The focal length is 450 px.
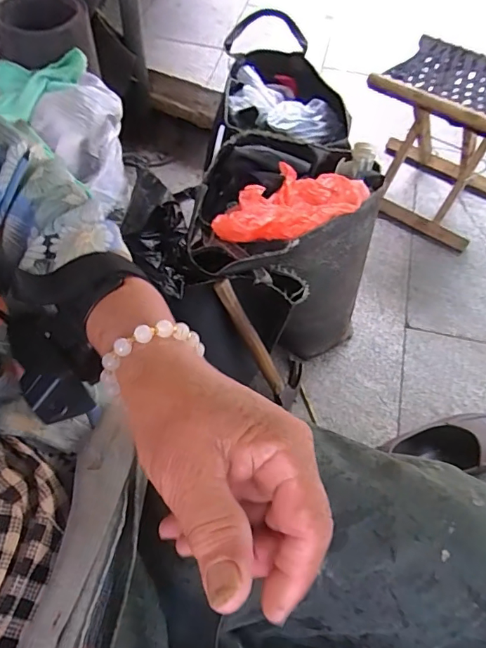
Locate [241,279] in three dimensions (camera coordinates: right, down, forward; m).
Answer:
(-0.002, -0.058, 0.646)

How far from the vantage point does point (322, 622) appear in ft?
0.916

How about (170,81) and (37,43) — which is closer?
(37,43)

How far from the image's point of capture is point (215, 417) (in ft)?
0.590

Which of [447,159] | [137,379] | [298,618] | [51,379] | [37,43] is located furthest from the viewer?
[447,159]

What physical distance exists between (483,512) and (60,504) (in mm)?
252

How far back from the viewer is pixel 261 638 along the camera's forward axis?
0.311 meters

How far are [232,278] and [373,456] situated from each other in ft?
1.287

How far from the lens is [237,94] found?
1032 mm

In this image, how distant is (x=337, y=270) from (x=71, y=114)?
455 mm

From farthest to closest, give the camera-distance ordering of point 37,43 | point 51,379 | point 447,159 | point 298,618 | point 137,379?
point 447,159, point 37,43, point 298,618, point 51,379, point 137,379

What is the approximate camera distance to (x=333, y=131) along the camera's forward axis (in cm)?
99.3

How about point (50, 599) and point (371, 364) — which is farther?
point (371, 364)

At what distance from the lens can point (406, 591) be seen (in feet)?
0.811

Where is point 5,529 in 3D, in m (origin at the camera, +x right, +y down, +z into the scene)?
(-0.117, 0.101, 0.212)

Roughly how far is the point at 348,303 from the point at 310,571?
688 mm

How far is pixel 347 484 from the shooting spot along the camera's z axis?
0.274 meters

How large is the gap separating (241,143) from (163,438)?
743 mm

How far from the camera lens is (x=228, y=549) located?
0.515 ft

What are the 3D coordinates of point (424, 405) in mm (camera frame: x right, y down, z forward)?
(326, 150, 802)

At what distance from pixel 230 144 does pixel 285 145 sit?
0.101 meters

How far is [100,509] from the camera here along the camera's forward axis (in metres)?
0.246

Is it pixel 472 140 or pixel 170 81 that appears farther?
pixel 170 81
